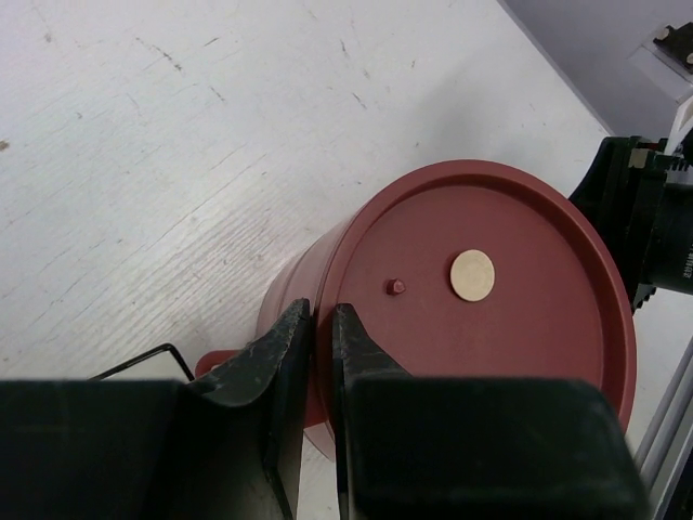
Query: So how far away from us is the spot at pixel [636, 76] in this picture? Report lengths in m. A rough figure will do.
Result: 0.39 m
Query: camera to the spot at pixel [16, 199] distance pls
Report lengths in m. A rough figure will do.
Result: 0.24 m
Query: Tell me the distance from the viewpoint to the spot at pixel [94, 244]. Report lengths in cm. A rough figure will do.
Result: 25 cm
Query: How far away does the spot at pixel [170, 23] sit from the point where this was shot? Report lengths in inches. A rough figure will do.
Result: 11 in
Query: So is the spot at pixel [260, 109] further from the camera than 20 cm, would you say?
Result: yes
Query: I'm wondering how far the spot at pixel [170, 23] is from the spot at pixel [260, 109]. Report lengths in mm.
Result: 81 mm
